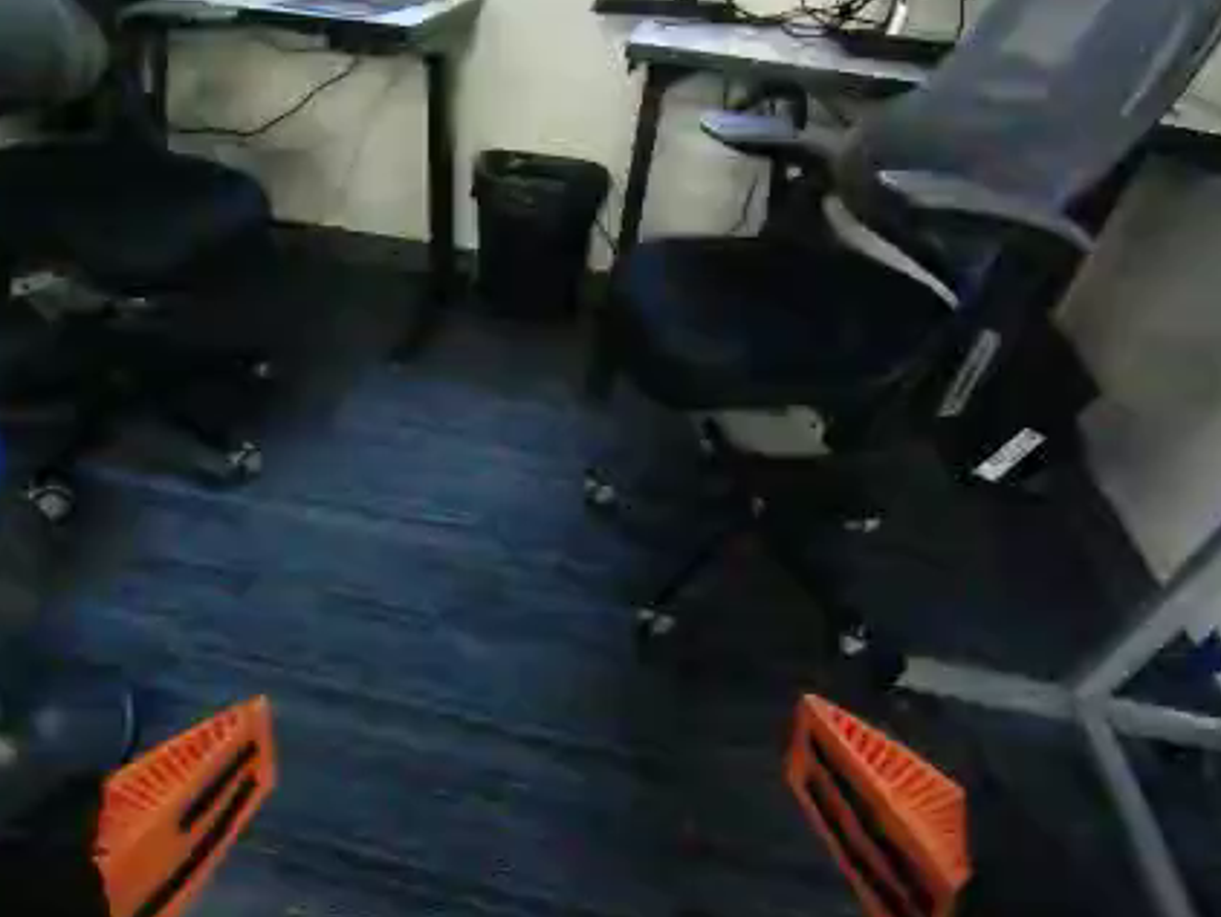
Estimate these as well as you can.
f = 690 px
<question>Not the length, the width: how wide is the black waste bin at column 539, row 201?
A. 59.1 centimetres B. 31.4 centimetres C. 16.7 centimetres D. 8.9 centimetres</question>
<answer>B</answer>
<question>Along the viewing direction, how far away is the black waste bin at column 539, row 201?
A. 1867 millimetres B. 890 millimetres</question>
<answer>A</answer>
